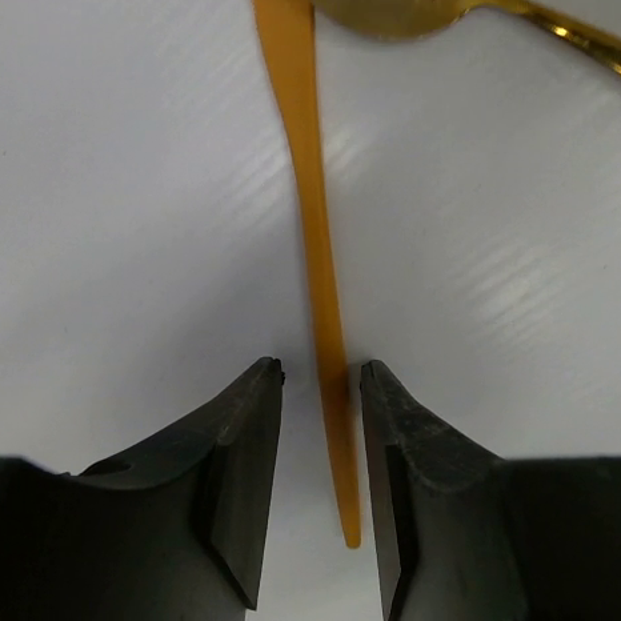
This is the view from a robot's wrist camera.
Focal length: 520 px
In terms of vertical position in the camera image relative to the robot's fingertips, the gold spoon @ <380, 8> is further up.
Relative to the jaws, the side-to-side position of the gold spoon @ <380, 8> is 1.5 centimeters to the right.
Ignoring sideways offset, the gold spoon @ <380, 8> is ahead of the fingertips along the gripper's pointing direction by 4.1 centimeters.
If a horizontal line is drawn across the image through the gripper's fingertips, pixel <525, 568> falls below it.
